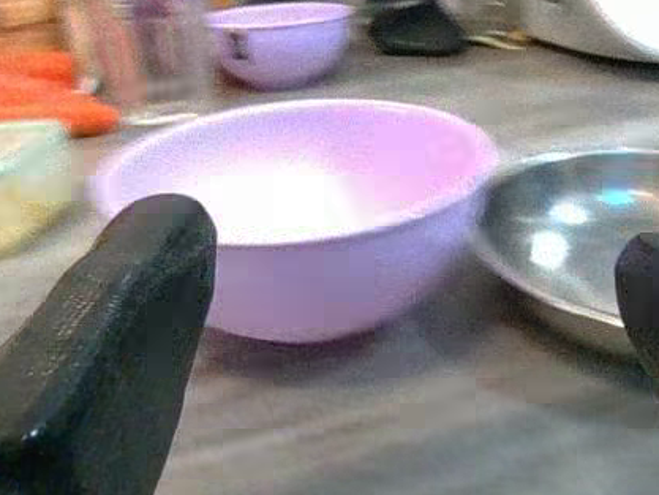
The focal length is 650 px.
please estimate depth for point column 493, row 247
0.241 metres

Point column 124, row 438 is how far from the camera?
0.071 metres

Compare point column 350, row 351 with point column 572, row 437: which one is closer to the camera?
point column 572, row 437

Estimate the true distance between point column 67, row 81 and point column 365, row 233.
0.492 metres

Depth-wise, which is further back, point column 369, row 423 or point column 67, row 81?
point column 67, row 81

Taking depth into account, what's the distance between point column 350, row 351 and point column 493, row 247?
0.067 metres

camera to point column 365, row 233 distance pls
0.178 metres

